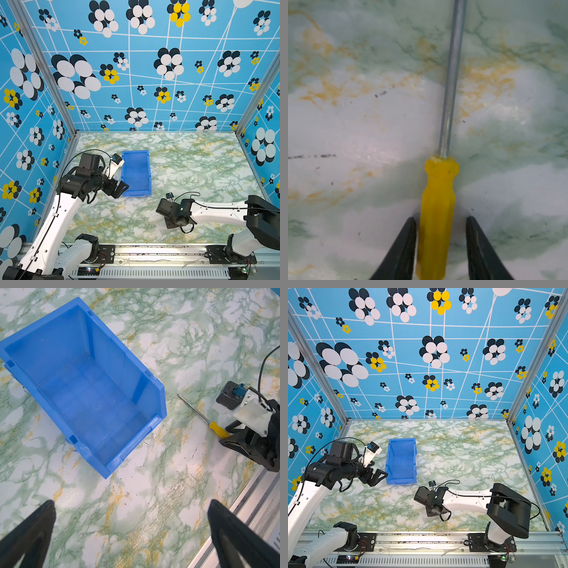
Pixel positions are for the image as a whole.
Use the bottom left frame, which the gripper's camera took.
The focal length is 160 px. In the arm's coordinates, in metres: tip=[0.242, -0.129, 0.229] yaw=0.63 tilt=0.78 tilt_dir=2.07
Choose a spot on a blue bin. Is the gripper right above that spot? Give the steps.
Blue bin: pixel (86, 392)
Spot straight below the gripper: (113, 483)
Offset right in the picture ≈ -0.062 m
Offset up in the picture ≈ 0.173 m
Picture right, in the arm's axes = (cos(yaw), sin(yaw)) = (cos(0.63), sin(0.63)) = (0.808, 0.589)
Picture up, in the arm's axes = (-sin(yaw), cos(yaw)) = (-0.589, 0.808)
Move = offset right × picture right + offset up × picture up = -0.062 × (0.808, 0.589) + 0.173 × (-0.589, 0.808) = (-0.152, 0.103) m
Target = tip + move = (0.242, -0.129) + (-0.152, 0.103) = (0.090, -0.026) m
Length of the move = √((-0.152)² + 0.103²) = 0.184 m
Lined up (within 0.02 m)? 0.184 ≥ 0.02, so no
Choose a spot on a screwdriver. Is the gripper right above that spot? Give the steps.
Screwdriver: pixel (218, 431)
Spot straight below the gripper: (113, 483)
Offset right in the picture ≈ 0.227 m
Offset up in the picture ≈ 0.097 m
Picture right, in the arm's axes = (cos(yaw), sin(yaw)) = (cos(0.63), sin(0.63)) = (0.808, 0.589)
Picture up, in the arm's axes = (-sin(yaw), cos(yaw)) = (-0.589, 0.808)
Move = offset right × picture right + offset up × picture up = 0.227 × (0.808, 0.589) + 0.097 × (-0.589, 0.808) = (0.126, 0.212) m
Target = tip + move = (0.242, -0.129) + (0.126, 0.212) = (0.368, 0.083) m
Length of the move = √(0.126² + 0.212²) = 0.247 m
Lined up (within 0.02 m)? 0.247 ≥ 0.02, so no
